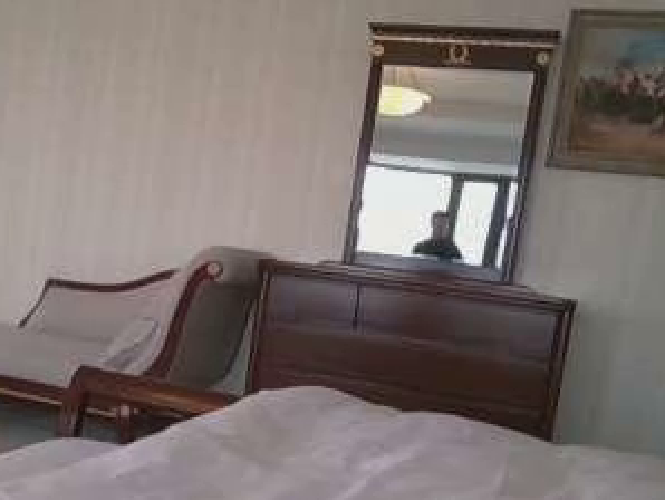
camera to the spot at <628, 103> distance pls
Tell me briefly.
Its depth is about 3.57 m.
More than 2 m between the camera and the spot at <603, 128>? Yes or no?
Yes.
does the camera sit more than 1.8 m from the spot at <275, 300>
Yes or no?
Yes.
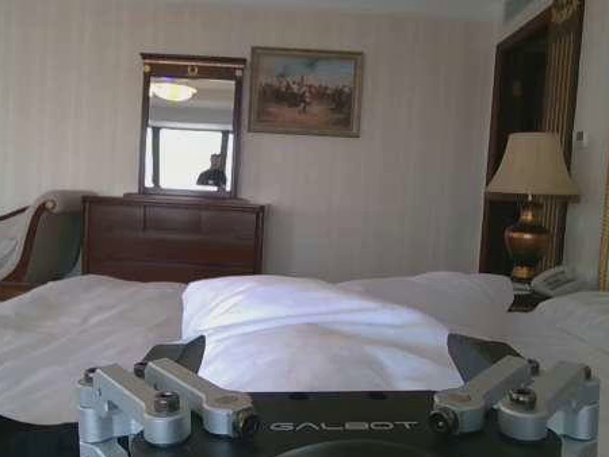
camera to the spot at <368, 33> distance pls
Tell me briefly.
Its depth is about 3.73 m.
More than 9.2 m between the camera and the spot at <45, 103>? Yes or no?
No.
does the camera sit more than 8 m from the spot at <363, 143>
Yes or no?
No.
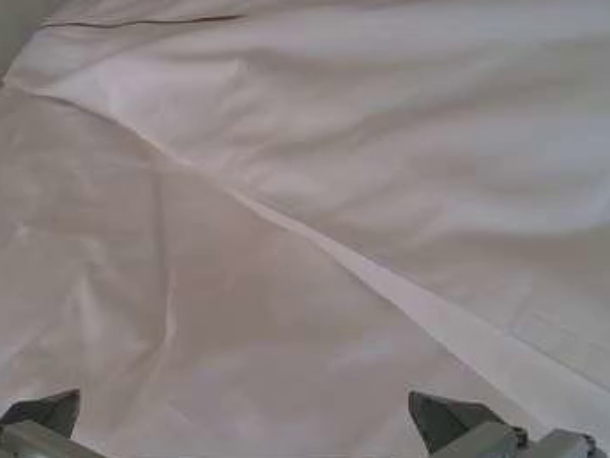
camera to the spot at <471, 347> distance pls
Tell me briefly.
Its depth is about 0.32 m.
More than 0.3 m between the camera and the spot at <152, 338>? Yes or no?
Yes.
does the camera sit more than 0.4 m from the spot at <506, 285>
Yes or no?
No.
